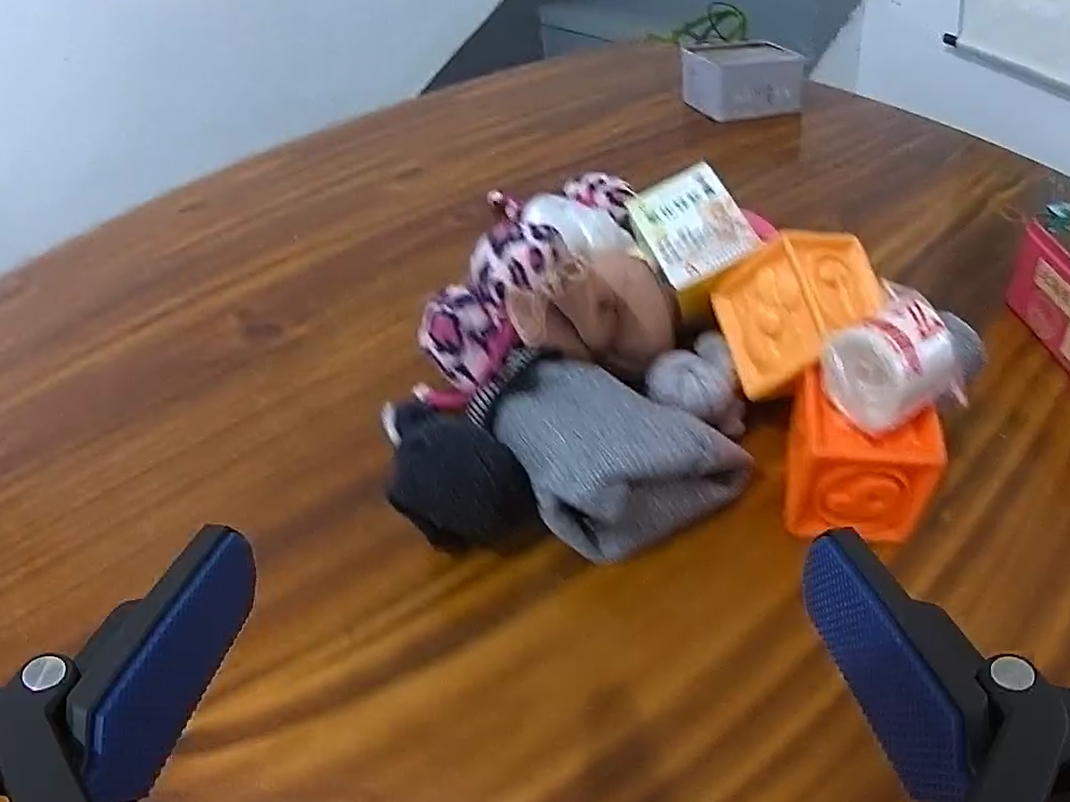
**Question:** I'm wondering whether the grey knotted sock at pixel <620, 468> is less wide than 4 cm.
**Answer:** No

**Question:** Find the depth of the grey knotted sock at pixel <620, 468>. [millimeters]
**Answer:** Maybe 227 mm.

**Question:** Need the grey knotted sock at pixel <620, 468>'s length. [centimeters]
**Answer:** It measures roughly 9.3 cm.

